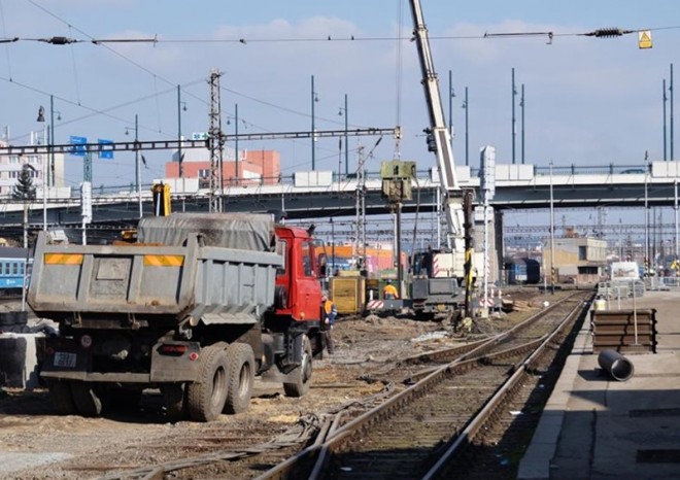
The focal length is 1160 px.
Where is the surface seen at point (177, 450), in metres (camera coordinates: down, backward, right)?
(2.38, -13.07, -1.83)

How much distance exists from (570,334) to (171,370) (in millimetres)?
26086

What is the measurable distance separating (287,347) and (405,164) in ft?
113

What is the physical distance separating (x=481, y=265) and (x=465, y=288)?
832 cm

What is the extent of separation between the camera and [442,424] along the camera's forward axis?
16.1 m

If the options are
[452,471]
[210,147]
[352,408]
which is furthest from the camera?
[210,147]

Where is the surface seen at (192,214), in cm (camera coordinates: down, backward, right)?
(-40, -1853, -237)

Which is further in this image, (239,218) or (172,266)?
(239,218)

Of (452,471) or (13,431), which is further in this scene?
(13,431)

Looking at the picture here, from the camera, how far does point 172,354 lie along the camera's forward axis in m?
15.3

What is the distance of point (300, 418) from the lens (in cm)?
1600

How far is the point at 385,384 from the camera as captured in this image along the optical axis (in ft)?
70.2

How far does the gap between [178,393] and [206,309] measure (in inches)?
49.1

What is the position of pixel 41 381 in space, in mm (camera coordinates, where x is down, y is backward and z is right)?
(2384, -19484, -5020)

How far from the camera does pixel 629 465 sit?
11.7 metres

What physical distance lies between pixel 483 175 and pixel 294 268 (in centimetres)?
3448

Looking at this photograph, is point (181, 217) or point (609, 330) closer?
point (181, 217)

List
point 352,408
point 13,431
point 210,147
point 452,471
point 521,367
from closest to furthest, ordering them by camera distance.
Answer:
1. point 452,471
2. point 13,431
3. point 352,408
4. point 521,367
5. point 210,147

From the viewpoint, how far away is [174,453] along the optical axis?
12.8 meters

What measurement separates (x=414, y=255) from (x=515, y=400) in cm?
4063

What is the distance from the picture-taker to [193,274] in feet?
48.4

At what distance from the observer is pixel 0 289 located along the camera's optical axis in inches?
2699

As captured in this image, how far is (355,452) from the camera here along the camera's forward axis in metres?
13.2
